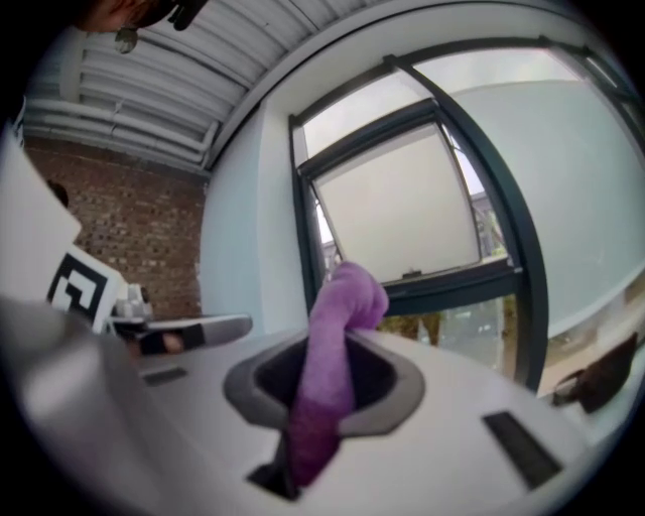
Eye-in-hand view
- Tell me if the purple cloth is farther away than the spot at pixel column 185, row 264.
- No.
